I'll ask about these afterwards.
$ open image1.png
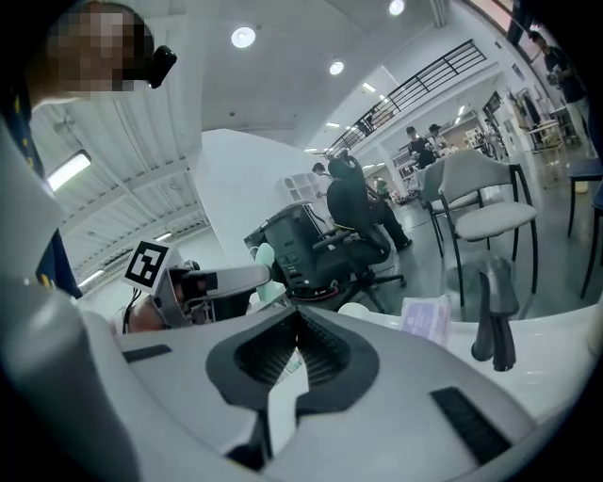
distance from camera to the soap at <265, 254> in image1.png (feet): 0.7
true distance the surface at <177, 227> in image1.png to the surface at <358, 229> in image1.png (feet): 14.6
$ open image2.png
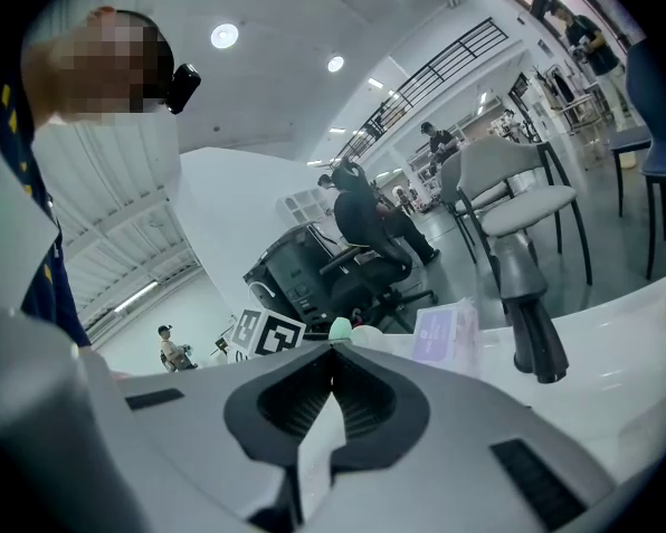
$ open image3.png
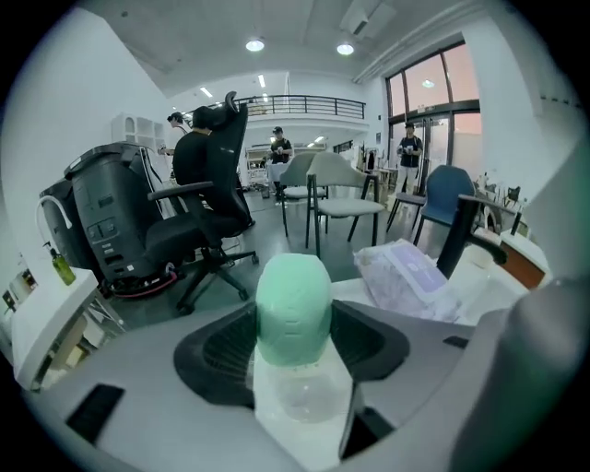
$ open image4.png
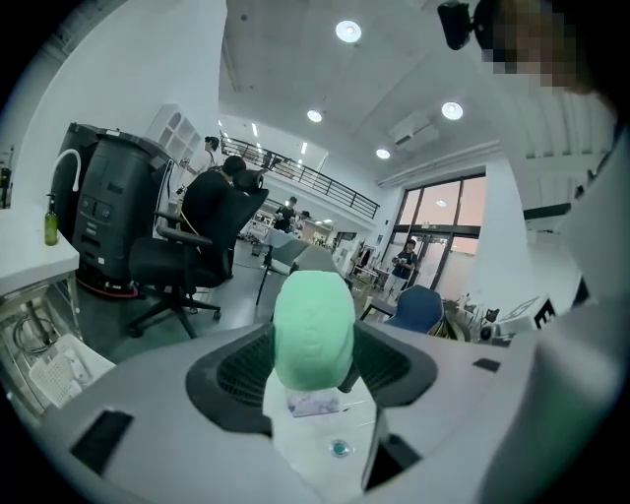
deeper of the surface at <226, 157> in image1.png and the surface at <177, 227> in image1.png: surface at <177, 227> in image1.png
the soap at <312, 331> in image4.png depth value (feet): 0.3
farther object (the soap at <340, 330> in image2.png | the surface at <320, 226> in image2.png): surface at <320, 226> in image2.png
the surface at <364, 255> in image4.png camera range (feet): 18.9
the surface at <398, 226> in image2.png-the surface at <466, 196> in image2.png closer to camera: surface at <466, 196> in image2.png
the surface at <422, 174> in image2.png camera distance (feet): 15.4
